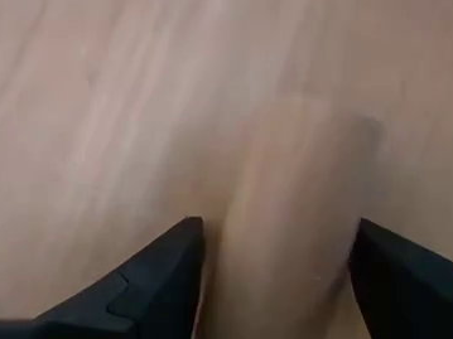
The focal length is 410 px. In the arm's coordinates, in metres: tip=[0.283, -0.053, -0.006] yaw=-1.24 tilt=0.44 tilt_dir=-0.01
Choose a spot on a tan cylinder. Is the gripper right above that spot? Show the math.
Tan cylinder: pixel (293, 166)
Going straight down, the gripper lands at: (270, 242)
Gap right in the image ≈ 0.001 m
Gap up in the image ≈ 0.018 m
Image right, in the arm's axes = (cos(yaw), sin(yaw)) = (cos(-1.24), sin(-1.24)) = (0.325, -0.946)
Image up, in the arm's axes = (-sin(yaw), cos(yaw)) = (0.946, 0.325)
Move = gap right * image right + gap up * image up = 0.001 * (0.325, -0.946) + 0.018 * (0.946, 0.325) = (0.017, 0.005) m
Goal = tip + move = (0.283, -0.053) + (0.017, 0.005) = (0.300, -0.048) m
Distance to move = sqrt(0.017^2 + 0.005^2) = 0.018 m
Lined up (within 0.02 m)? 0.018 < 0.02, so yes
